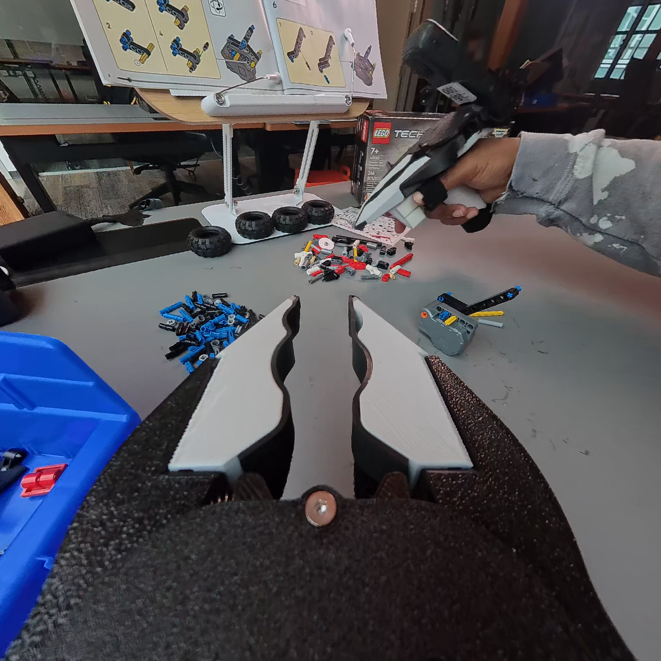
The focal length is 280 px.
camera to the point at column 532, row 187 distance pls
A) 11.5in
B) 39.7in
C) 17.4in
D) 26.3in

A) 11.5in

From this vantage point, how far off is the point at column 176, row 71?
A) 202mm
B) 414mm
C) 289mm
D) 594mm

C) 289mm

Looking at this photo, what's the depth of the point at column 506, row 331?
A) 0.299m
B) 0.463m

A) 0.299m

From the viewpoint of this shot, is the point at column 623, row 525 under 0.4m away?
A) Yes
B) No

A) Yes

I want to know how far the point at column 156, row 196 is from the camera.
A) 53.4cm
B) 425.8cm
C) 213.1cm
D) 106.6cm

C) 213.1cm

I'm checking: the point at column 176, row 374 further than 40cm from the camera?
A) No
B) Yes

A) No

